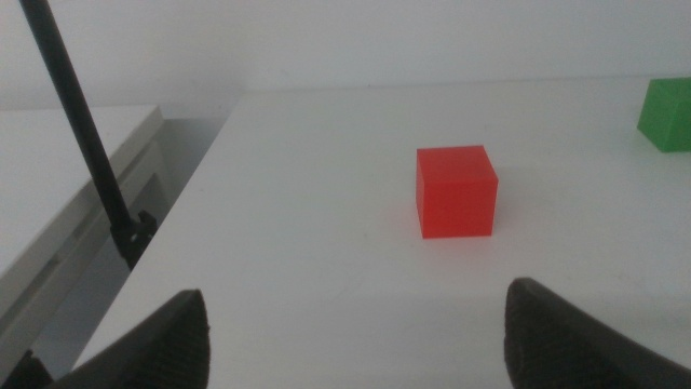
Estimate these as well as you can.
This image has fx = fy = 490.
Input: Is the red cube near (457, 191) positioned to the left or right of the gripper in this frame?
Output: Right, no doubt.
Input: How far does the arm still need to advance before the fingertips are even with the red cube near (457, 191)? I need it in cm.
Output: 21.5 centimeters ahead.
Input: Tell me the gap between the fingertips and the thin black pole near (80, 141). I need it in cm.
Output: I estimate 40.2 centimeters.
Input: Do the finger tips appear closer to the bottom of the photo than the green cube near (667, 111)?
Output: Yes.
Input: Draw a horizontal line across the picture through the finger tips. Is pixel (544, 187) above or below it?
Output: Pixel (544, 187) appears above the finger tips in the picture.
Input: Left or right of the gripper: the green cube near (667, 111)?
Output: Right!
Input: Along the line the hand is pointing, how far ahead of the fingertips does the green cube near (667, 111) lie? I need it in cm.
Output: About 33.3 centimeters along the axis.
